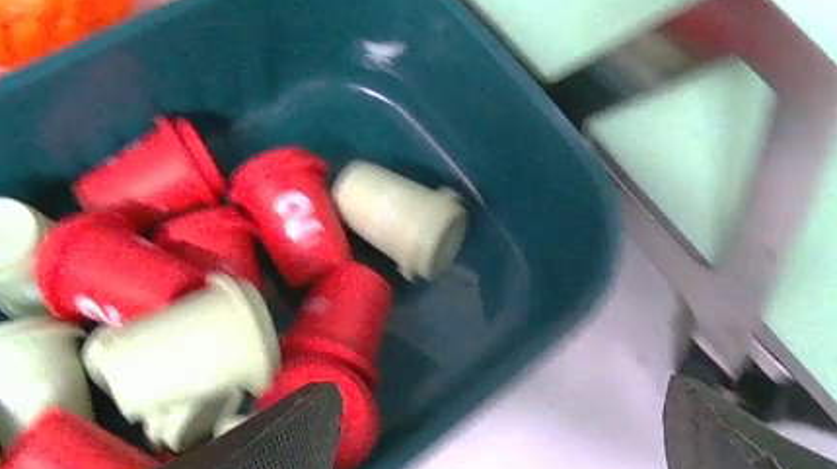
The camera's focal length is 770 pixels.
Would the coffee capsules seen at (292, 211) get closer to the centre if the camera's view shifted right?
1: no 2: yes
1: no
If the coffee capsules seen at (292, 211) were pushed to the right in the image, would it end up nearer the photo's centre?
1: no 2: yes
2: yes
